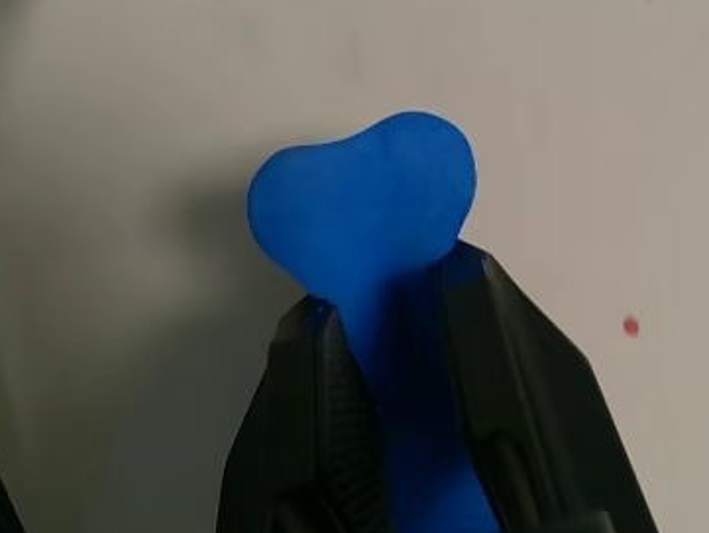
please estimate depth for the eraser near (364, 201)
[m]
0.123 meters

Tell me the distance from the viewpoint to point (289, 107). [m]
0.178 meters

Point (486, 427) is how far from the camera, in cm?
8.9 centimeters

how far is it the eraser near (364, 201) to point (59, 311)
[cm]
9.0 centimeters

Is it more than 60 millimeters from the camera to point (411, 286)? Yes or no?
yes

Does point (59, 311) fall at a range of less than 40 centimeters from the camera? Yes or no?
yes

